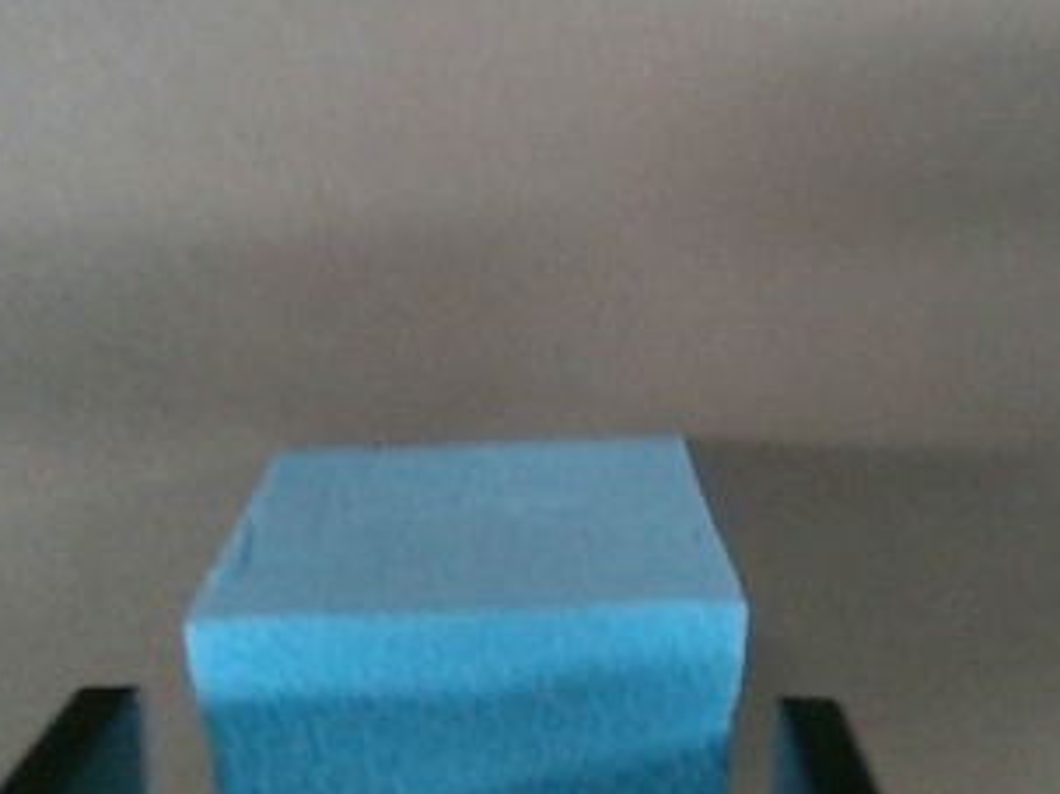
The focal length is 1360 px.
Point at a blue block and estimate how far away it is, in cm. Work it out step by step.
Position in the image: (467, 655)
Opposite edges: (217, 781), (724, 771)
Apparent span = sqrt((724 - 217)^2 + (781 - 771)^2) = 507 px
Actual span ≈ 5.3 cm
Depth = focal length * actual span / apparent span = 1360 * 5.3 / 507 = 14.2 cm
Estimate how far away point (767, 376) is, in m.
0.185
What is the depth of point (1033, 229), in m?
0.182
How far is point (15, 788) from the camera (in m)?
0.130
